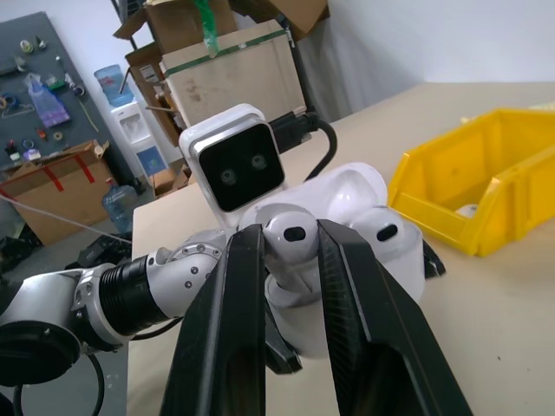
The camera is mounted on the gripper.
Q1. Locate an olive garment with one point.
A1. I can't spot any olive garment.

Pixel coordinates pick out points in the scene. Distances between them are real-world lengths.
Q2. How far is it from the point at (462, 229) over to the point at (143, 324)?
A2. approximately 281 mm

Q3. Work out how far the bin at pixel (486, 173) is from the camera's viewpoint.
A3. approximately 429 mm

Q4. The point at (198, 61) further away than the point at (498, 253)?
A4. yes

